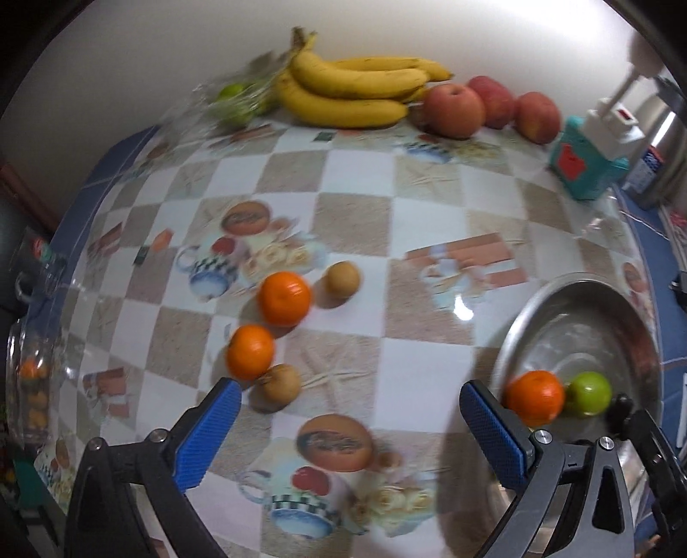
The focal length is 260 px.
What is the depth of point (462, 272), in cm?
18.9
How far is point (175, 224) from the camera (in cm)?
23.0
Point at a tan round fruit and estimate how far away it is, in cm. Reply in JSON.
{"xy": [342, 277], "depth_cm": 17.1}
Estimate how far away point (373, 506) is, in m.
0.14
